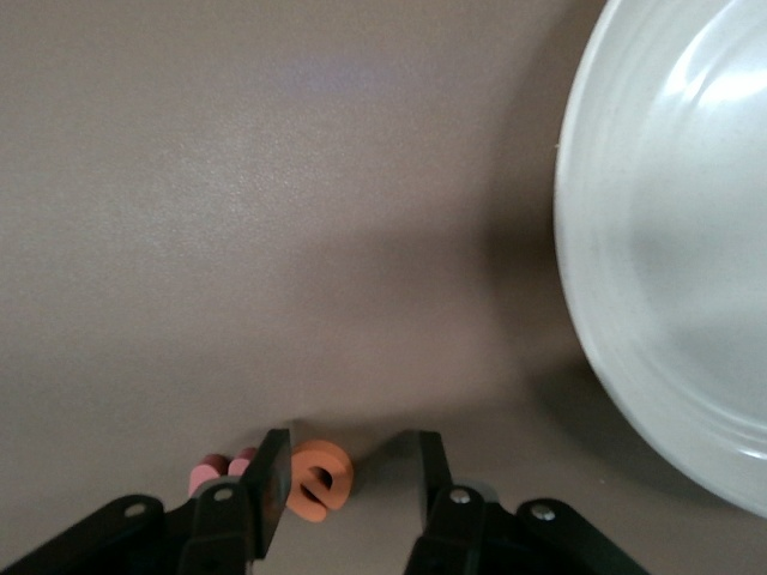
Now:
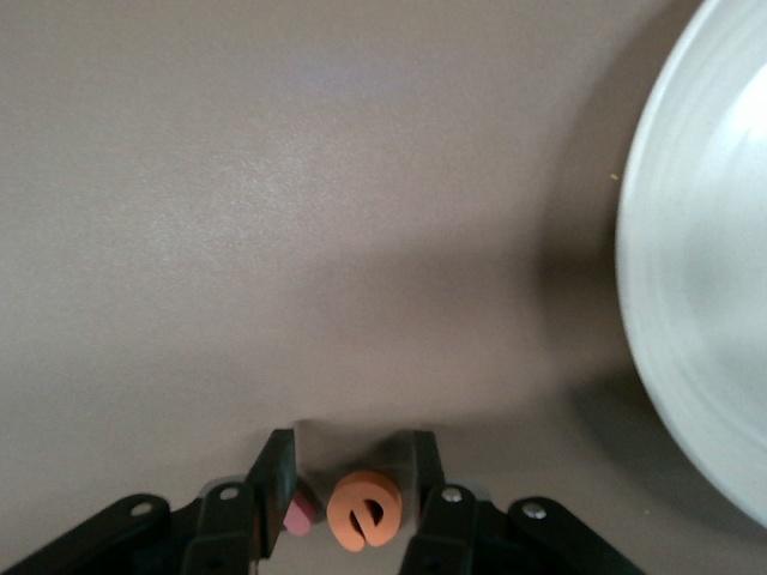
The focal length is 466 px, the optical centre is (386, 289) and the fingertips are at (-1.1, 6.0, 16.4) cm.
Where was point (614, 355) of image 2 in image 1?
[564, 338]
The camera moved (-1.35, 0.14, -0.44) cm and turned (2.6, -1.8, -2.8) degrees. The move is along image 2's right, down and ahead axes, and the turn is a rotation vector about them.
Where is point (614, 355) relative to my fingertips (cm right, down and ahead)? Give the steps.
In image 1: (564, 338)
Lens distortion: small
Without the rotation = (564, 338) rotated by (-2.6, 1.8, 2.8) degrees = (579, 369)
Disparity in x = 579 - 614 = -35 px
Pixels from centre = 579 - 386 = 193 px
Depth = (focal length × move right - pixels from centre × move ahead) / disparity = (466 × (-1.35) - 193 × (-0.44)) / (-35) = (-629.1 - (-84.92)) / (-35) = -544.18 / (-35) = 15.5 cm
Right of the camera = (x - centre x) × depth / focal length = (614 - 386) × 15.5 / 466 = 7.6 cm
Down from the camera = (y - centre y) × depth / focal length = (355 - 289) × 15.5 / 466 = 2.2 cm
Offset = (right, down, depth) - fingertips = (7.6, 2.2, 15.5) - (-1.1, 6.0, 16.4) = (8.7, -3.8, -0.9) cm
Is that point where the fingertips would close? no
